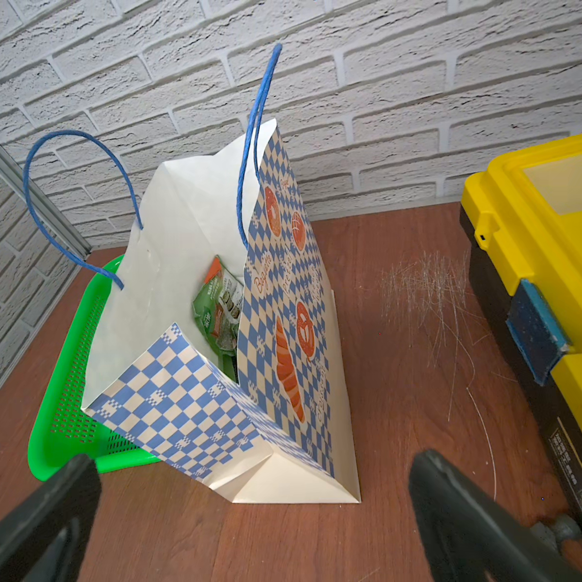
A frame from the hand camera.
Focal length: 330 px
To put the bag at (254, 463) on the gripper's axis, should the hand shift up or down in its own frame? down
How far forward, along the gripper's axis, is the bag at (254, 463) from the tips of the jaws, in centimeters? approx. 15.7cm
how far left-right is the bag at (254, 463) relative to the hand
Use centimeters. left: 0.6cm
